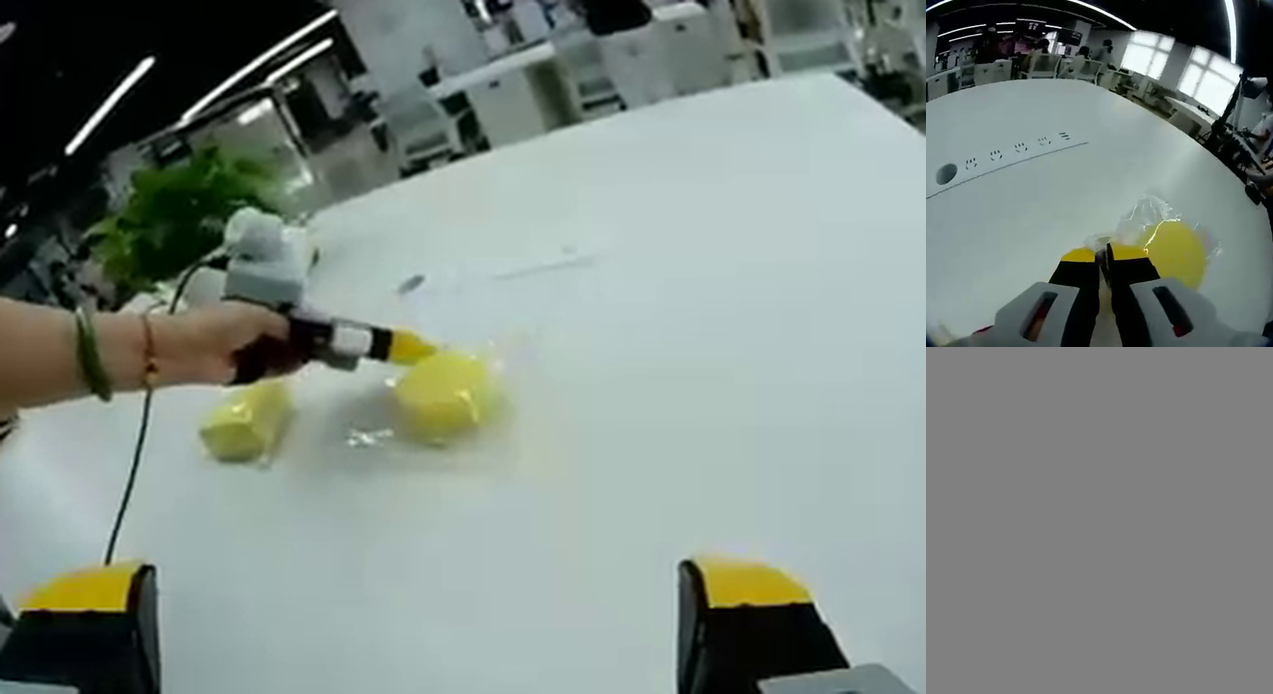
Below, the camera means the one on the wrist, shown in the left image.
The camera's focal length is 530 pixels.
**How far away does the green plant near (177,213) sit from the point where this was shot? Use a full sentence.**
The green plant near (177,213) has a depth from the camera of 79.5 cm.

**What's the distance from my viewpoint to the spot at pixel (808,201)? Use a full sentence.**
The distance from the camera to the spot at pixel (808,201) is 44.5 cm.

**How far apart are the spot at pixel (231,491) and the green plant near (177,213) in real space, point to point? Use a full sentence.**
A straight line from the spot at pixel (231,491) to the green plant near (177,213) would be 56.2 cm long.

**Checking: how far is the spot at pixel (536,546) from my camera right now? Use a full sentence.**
The camera's distance to the spot at pixel (536,546) comes out to 28.7 cm.

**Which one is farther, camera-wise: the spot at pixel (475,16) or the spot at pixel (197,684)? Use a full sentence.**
Checking the spot at pixel (475,16) against the spot at pixel (197,684), the farther from the camera turns out to be the spot at pixel (475,16).

